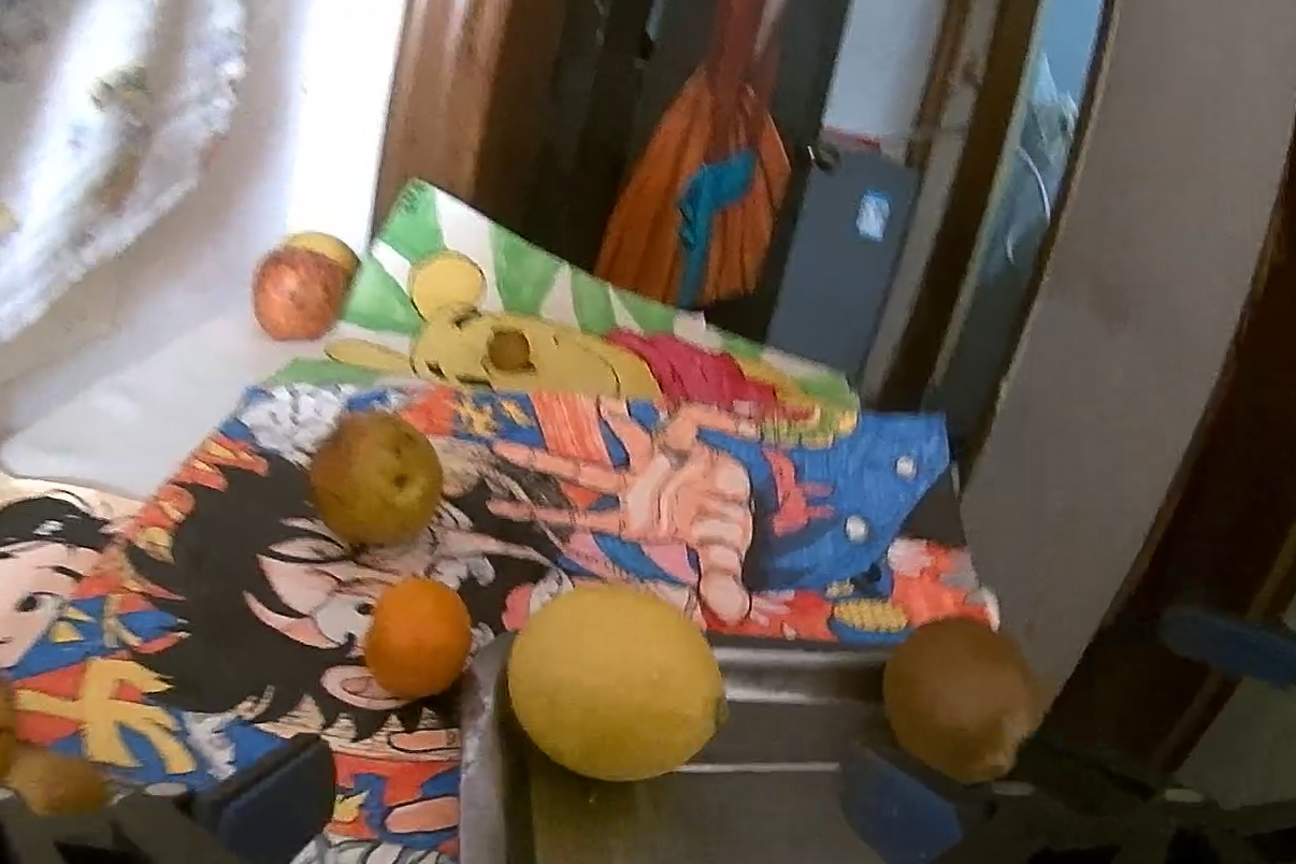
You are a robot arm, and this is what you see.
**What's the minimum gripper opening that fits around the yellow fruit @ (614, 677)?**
I'd put it at 5.7 cm.

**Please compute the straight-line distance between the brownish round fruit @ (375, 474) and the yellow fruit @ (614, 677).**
Just about 12.8 cm.

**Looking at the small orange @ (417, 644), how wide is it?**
Probably around 3.1 cm.

